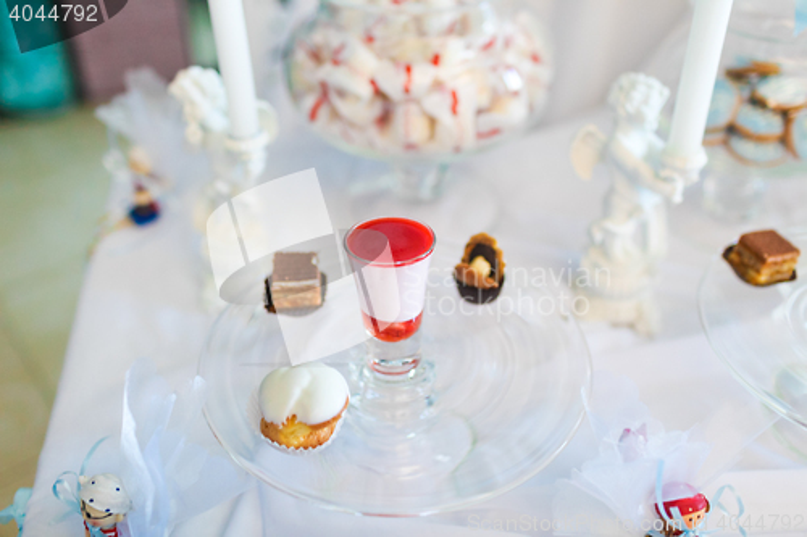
What length does the candle holder at (x=220, y=154) have? Approximately 19.7 cm.
Grasp planning: width of the white angel figurine at (x=630, y=205)? Approximately 8.8 cm.
To pick up the paper cupcake liner, how wide is it across? Approximately 6.0 cm.
I'm curious how long the dessert shot glass is. Approximately 11.0 cm.
If you measured the longest edge of the glass cake stand at (x=470, y=403) and of the white angel figurine at (x=630, y=205), which would be greater? The glass cake stand.
For this image, determine the depth of the candle holder at (x=220, y=154). Approximately 78.6 cm.
